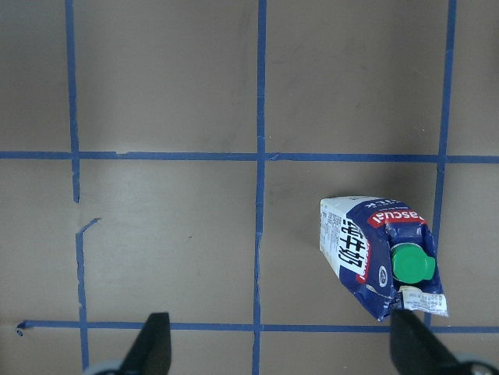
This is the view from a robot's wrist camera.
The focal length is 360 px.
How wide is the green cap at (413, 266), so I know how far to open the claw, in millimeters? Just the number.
35

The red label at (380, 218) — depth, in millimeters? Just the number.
322

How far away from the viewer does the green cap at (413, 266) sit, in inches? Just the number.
11.7

